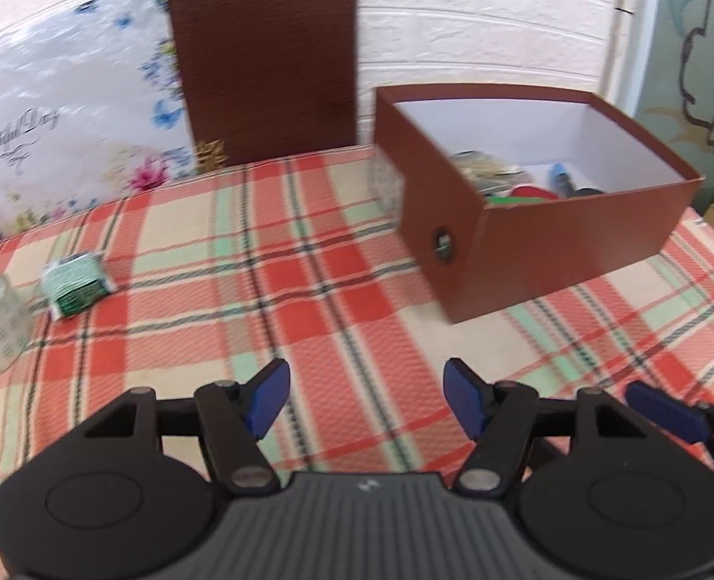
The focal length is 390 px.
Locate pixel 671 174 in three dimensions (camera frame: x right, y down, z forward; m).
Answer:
(0.314, -0.112, 0.277)

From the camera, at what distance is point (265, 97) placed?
1.277 ft

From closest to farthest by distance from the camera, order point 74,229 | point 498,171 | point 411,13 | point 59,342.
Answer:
point 59,342 → point 498,171 → point 74,229 → point 411,13

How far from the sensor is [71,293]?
250 mm

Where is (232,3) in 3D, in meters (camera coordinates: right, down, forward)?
(-0.132, -0.296, 0.304)

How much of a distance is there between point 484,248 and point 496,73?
41.2 cm

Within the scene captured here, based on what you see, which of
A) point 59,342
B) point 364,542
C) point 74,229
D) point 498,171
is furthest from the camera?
point 74,229

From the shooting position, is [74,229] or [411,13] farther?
[411,13]

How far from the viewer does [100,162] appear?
364 mm

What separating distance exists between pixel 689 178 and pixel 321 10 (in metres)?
0.420

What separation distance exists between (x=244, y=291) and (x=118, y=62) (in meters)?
0.295

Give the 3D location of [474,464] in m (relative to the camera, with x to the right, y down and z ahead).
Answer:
(0.022, 0.033, 0.064)

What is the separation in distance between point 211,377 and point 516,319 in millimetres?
215

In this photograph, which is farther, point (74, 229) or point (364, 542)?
point (74, 229)

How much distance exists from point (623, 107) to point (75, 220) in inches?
34.48

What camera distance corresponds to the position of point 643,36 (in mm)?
421

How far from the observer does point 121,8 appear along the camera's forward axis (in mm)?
261

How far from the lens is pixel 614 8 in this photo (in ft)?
1.361

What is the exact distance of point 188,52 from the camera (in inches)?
12.78

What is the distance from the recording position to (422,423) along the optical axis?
0.212 metres

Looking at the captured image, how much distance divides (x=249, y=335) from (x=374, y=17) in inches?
15.22

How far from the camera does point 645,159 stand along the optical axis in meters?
0.304
